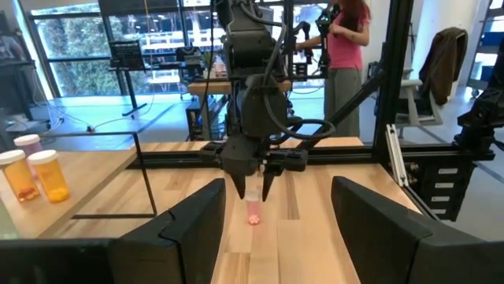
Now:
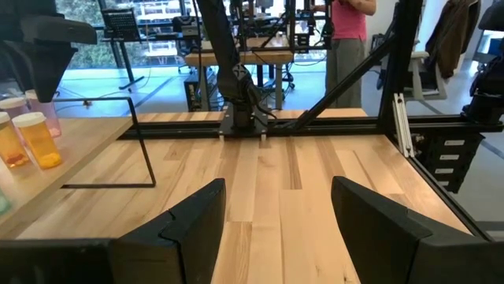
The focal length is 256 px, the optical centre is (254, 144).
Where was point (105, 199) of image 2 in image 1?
[107, 230]
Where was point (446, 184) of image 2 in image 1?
[443, 212]
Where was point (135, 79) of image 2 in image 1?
[138, 106]
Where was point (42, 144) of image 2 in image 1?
[52, 178]
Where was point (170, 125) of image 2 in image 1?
[171, 154]
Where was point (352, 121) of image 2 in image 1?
[348, 151]
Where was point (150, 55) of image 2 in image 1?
[154, 82]
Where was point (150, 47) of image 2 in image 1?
[154, 75]
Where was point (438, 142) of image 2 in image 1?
[432, 170]
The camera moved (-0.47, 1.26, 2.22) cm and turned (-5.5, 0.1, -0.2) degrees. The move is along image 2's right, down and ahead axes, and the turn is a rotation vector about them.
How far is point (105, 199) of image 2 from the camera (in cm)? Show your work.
Same point in image 1: (107, 230)
Lens distortion: small
Without the rotation = (107, 230) rotated by (5.5, -0.1, 0.2) degrees = (110, 203)
Disparity in x = 110 − 105 = 5 px, too small to triangulate
Depth ≈ 47.3 cm
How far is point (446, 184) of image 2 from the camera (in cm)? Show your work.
Same point in image 1: (443, 212)
Lens distortion: small
Without the rotation = (443, 212) rotated by (5.5, -0.1, 0.2) degrees = (438, 187)
Disparity in x = 438 − 446 = -8 px, too small to triangulate
Depth ≈ 70.2 cm
